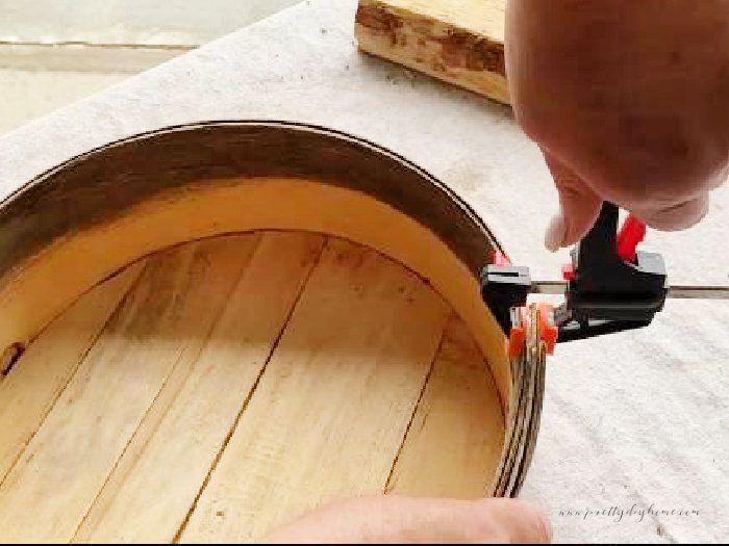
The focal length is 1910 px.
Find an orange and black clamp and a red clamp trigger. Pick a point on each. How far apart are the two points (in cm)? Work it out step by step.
Orange and black clamp: pixel (589, 284), depth ≈ 124.9 cm
Red clamp trigger: pixel (630, 238), depth ≈ 125.6 cm
Gap across the image ≈ 4.1 cm
Depth gap = 125.6 − 124.9 = 0.7 cm
Straight-line distance = √(gap across the image² + depth gap²) = √(4.1² + 0.7²) = 4.2 cm
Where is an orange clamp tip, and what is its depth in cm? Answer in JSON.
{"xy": [548, 328], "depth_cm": 128.1}
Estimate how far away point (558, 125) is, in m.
1.140
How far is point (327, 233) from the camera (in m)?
1.539
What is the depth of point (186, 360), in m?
1.457
